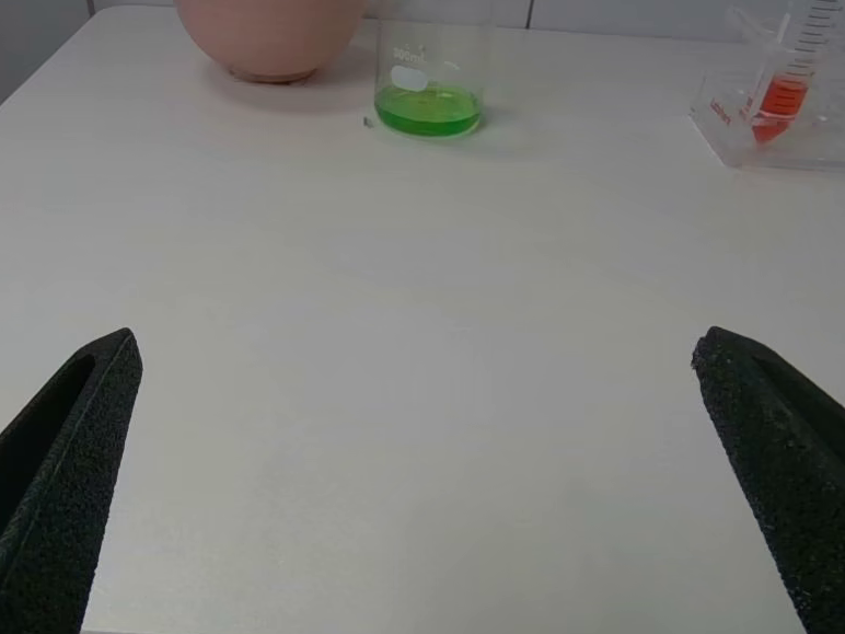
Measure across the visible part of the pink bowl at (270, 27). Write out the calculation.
True size ≈ 11.9 cm
Edges: (187, 33), (355, 33)
Size in the image = 355 - 187 = 168 px
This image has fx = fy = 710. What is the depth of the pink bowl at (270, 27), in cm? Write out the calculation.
Distance from the camera = focal length × true size / size in the image = 710 × 11.9 / 168 = 50.3 cm
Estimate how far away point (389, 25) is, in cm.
45.7
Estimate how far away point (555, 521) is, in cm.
25.5
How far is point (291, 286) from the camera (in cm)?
34.9
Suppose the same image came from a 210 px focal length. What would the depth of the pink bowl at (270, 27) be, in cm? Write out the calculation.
Distance from the camera = focal length × true size / size in the image = 210 × 11.9 / 168 = 14.9 cm
